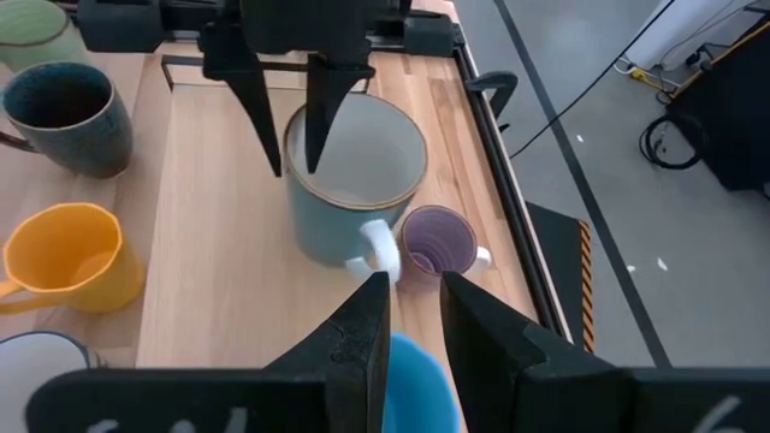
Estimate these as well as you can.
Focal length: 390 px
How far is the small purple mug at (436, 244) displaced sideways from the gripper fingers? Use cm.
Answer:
right 5.5
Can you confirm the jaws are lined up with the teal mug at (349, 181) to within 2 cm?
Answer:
No
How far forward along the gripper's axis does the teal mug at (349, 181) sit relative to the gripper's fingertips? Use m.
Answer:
0.162
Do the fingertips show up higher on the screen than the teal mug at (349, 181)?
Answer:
No
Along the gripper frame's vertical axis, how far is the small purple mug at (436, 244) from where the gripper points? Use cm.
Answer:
down 14.7
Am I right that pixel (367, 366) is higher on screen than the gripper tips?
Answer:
No
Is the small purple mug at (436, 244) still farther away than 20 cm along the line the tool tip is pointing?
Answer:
Yes
